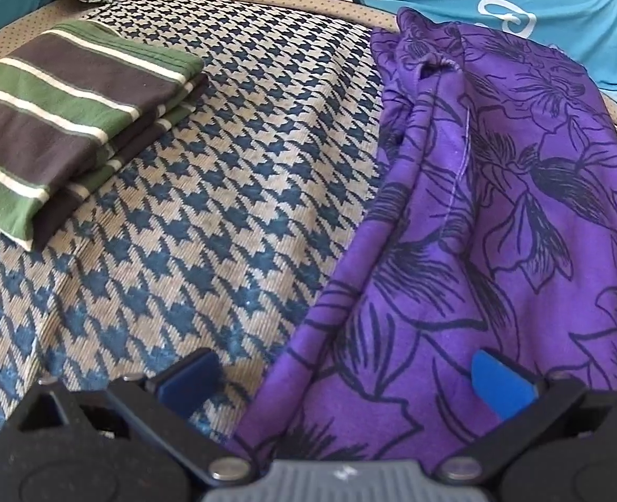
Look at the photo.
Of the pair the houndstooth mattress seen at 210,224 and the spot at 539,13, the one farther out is the spot at 539,13.
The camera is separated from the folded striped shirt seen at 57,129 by 19.3 cm.
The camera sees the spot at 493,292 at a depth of 17.2 cm.
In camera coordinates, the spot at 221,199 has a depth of 21.3 cm.
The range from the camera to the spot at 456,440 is 13.2 cm.
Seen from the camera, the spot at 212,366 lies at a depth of 12.8 cm.
